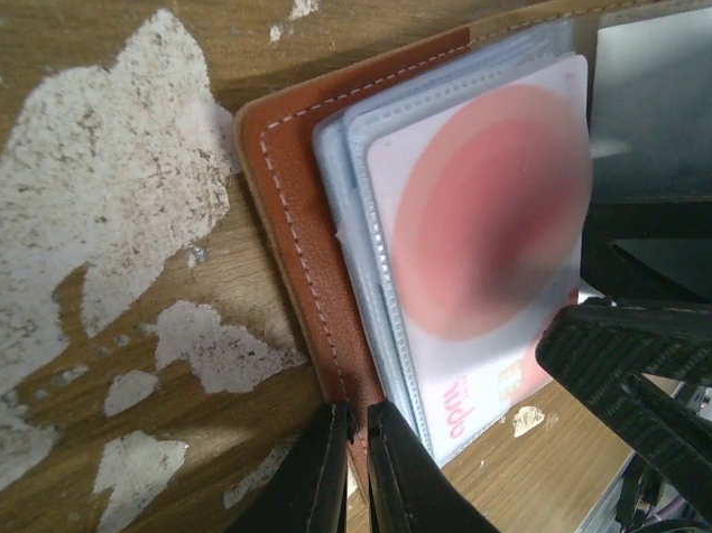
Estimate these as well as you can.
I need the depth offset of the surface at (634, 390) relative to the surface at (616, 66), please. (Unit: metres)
-0.024 m.

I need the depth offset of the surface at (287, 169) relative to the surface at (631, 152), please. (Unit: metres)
-0.039 m.

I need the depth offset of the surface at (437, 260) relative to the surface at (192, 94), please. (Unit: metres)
0.024 m.

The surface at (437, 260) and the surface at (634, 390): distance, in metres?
0.043 m.

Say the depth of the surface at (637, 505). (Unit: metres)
0.333 m.

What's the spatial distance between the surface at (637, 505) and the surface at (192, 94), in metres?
0.418 m.

